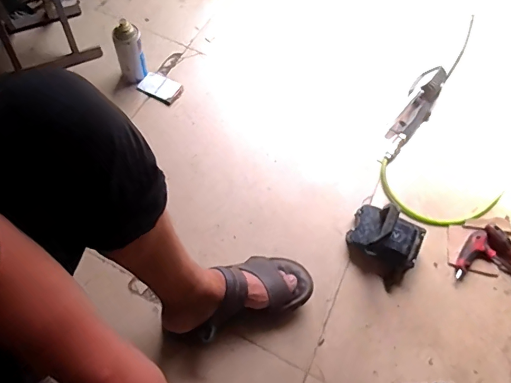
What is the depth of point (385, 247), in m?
0.761
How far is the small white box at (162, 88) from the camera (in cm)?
107.0
